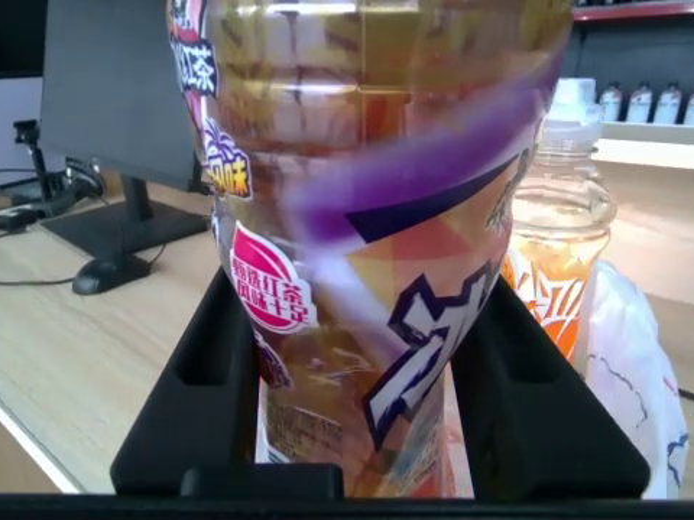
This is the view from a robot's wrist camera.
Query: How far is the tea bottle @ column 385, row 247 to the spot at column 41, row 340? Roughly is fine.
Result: Approx. 49 cm.
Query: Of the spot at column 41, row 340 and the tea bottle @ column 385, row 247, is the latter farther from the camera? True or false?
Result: False.
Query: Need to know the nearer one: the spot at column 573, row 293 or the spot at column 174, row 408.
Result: The spot at column 174, row 408.
